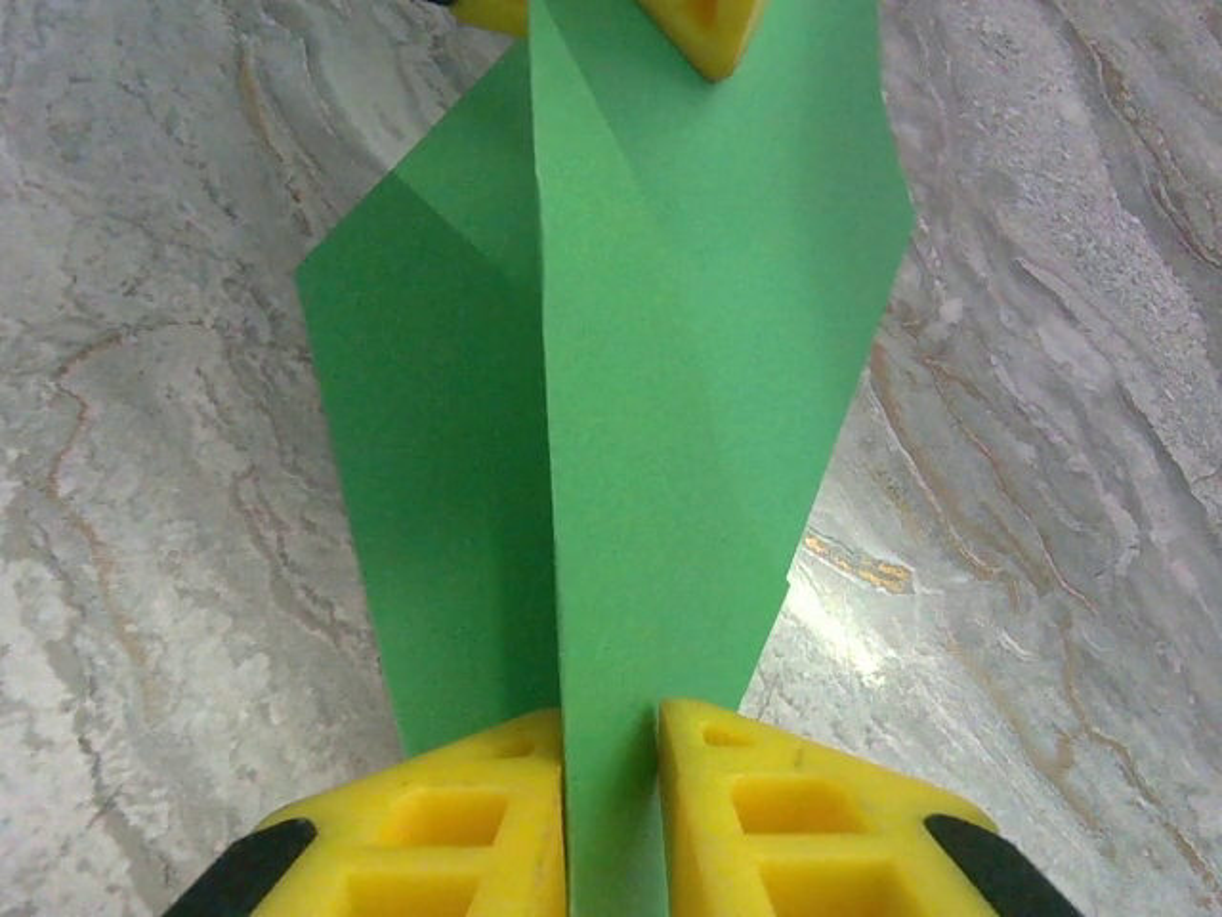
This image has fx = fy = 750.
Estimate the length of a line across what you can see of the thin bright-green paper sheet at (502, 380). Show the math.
Real size ~ 9.3 cm
Endpoints: (305, 312), (814, 489)
Size in the image = sqrt((814 - 305)**2 + (489 - 312)**2) = 539 px
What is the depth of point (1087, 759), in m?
0.140
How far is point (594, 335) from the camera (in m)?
0.085
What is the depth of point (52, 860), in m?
0.086
